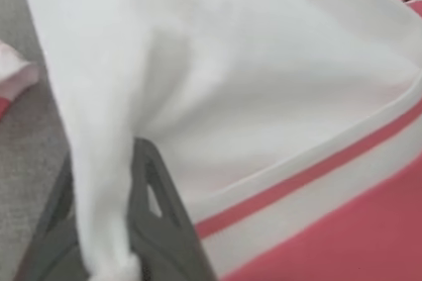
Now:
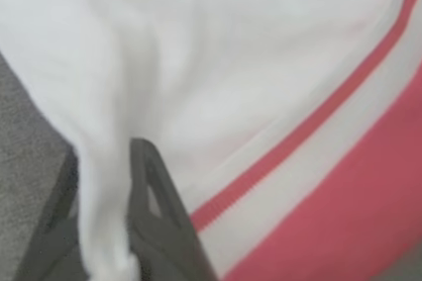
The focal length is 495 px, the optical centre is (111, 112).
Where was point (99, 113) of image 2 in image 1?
moved
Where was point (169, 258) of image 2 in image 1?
on the gripper
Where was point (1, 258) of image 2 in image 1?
out of view
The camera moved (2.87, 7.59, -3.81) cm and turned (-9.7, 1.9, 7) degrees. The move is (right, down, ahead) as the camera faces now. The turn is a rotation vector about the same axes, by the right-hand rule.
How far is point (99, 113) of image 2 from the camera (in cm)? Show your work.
Match in image 1: it moved, so can't triangulate
Depth ≈ 9.5 cm
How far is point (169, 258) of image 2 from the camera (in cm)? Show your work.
Match in image 1: it moves with the camera, so can't triangulate
Depth ≈ 7.3 cm
